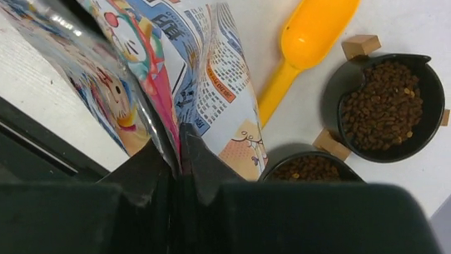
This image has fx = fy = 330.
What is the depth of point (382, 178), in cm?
44.1
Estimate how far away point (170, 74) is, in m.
0.126
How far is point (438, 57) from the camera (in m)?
0.419
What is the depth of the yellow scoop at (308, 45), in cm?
37.4
